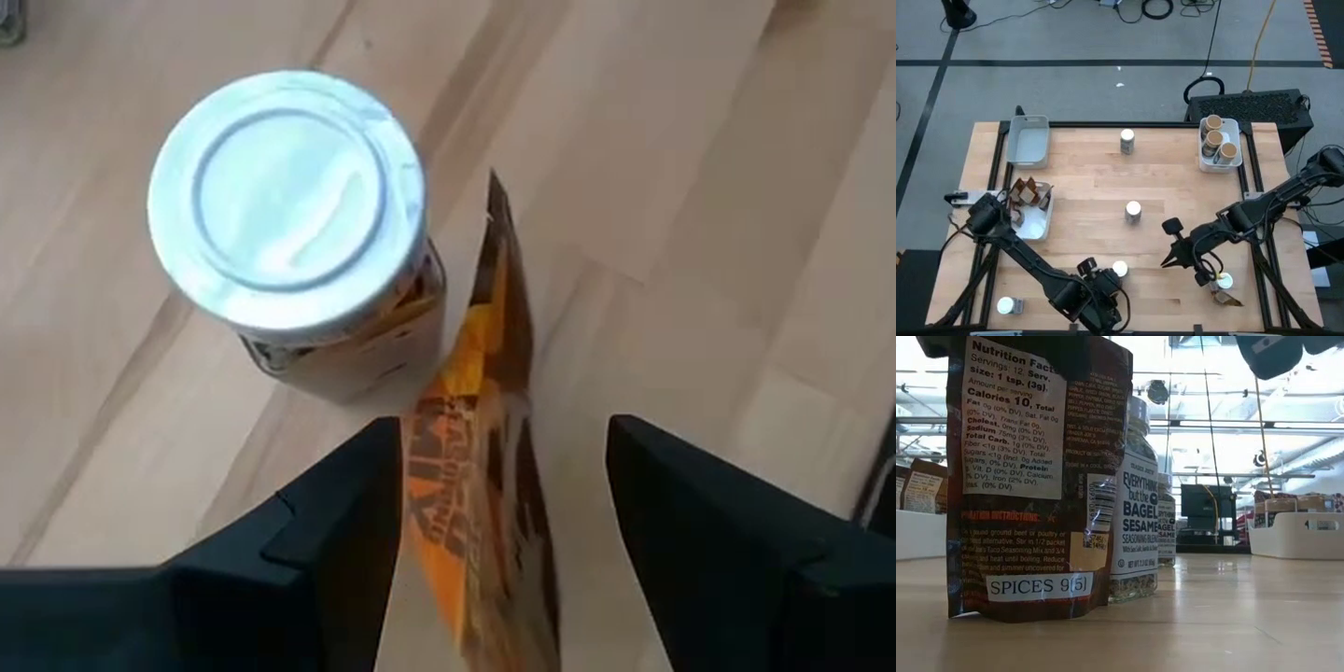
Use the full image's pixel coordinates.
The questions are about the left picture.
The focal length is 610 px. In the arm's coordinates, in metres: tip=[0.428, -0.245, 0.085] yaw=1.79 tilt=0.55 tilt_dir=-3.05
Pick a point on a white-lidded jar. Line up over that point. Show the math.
White-lidded jar: pixel (287, 187)
Spot straight below the gripper: (454, 454)
Error right in the picture ≈ -0.035 m
Error up in the picture ≈ 0.041 m
Picture right, in the arm's axes = (cos(yaw), sin(yaw)) = (cos(1.79), sin(1.79)) = (-0.217, 0.976)
Picture up, in the arm's axes = (-sin(yaw), cos(yaw)) = (-0.976, -0.217)
Move = error right · picture right + error up · picture up = -0.035 · (-0.217, 0.976) + 0.041 · (-0.976, -0.217) = (-0.032, -0.043) m
New position = tip + move = (0.428, -0.245) + (-0.032, -0.043) = (0.396, -0.288) m
Distance to move = √((-0.032)² + (-0.043)²) = 0.054 m
Lined up already (within 0.02 m)? 0.054 ≥ 0.02, so no
